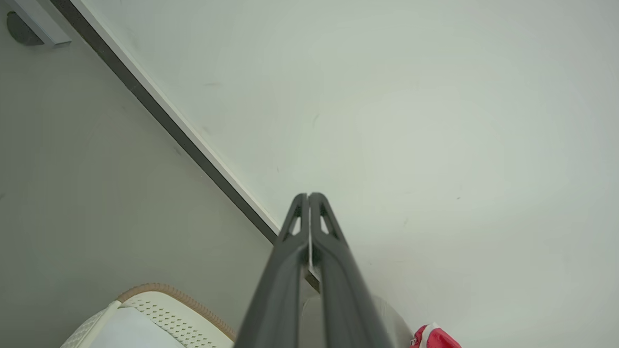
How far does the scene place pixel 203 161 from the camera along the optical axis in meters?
0.726

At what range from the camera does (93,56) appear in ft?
1.895

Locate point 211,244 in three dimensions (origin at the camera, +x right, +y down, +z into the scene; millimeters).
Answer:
(-257, 186, 661)

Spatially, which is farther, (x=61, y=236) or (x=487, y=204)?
(x=487, y=204)

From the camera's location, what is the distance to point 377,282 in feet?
3.109

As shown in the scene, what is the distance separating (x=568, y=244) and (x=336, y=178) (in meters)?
0.751

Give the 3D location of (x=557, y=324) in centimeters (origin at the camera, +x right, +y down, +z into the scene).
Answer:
(100.1, 60.7, 97.3)

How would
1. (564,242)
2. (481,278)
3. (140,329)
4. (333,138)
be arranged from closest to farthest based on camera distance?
(140,329), (333,138), (564,242), (481,278)

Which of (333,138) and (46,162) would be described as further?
(333,138)

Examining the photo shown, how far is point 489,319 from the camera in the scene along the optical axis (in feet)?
3.285

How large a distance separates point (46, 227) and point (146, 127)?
0.327m

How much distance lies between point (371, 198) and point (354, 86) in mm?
323

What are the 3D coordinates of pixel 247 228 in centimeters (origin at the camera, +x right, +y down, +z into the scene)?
(-19.7, 17.4, 80.7)

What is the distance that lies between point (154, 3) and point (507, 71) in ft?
2.495

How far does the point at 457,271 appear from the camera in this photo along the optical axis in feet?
2.859

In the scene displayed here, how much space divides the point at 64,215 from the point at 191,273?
27.2cm

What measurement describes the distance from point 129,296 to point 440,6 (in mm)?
708

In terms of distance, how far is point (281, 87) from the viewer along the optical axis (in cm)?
60.3

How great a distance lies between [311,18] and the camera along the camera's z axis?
0.524 m

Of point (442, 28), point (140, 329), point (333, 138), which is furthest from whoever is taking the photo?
point (333, 138)

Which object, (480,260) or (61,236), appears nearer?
(61,236)

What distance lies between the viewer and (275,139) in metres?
0.676

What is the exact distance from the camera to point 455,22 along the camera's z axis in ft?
1.648
